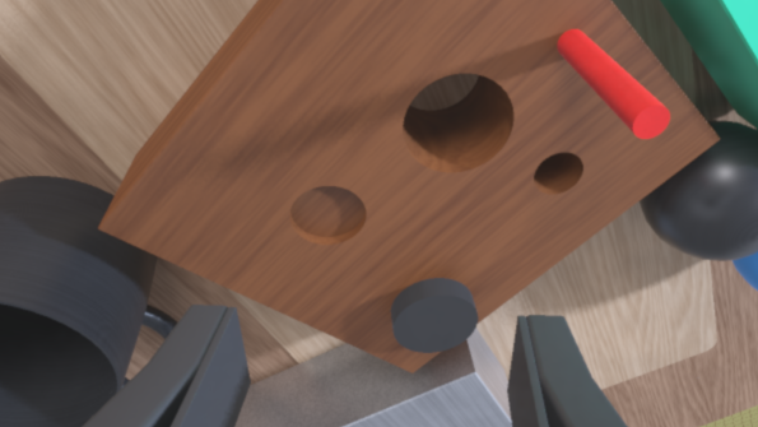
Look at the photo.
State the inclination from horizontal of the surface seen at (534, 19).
0 degrees.
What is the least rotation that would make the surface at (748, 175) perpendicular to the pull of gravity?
50 degrees.
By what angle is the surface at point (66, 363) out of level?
88 degrees.
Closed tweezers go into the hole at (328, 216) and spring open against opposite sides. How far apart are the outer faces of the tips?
1 in.
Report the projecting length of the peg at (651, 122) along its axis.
2 in.
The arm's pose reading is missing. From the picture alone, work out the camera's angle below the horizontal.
51 degrees.
